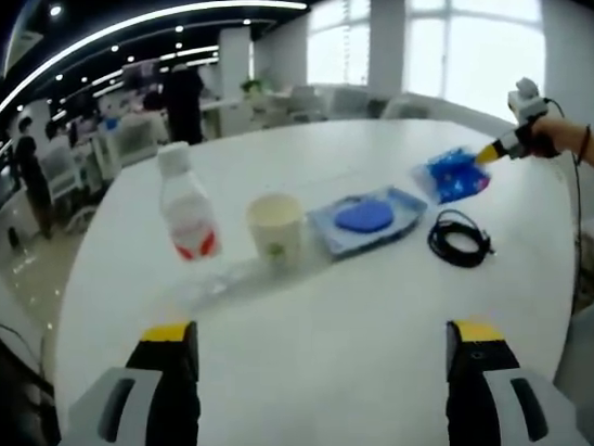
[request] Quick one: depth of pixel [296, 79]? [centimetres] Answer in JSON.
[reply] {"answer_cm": 423.4}
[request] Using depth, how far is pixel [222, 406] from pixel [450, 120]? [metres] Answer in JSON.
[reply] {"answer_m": 2.770}
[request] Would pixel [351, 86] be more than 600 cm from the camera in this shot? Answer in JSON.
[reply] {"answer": false}
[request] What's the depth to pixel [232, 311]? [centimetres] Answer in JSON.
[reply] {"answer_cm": 24.0}
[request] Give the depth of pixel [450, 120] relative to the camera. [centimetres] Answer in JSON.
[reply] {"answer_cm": 191.3}
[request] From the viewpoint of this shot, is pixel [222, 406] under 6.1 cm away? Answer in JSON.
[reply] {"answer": false}
